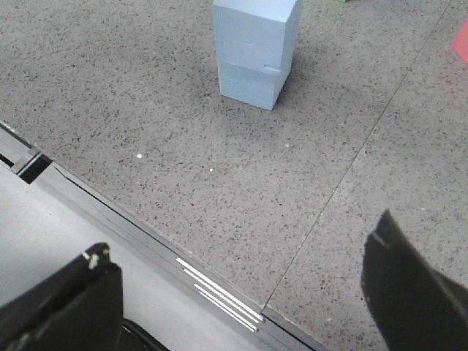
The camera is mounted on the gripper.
1. Gripper needs to face the red cube. What's the shift across and up/down?
250 millimeters right and 58 millimeters up should do it.
2. fingertips to the red cube, forward component along the gripper's pointing direction only?
That'd be 331 millimeters.
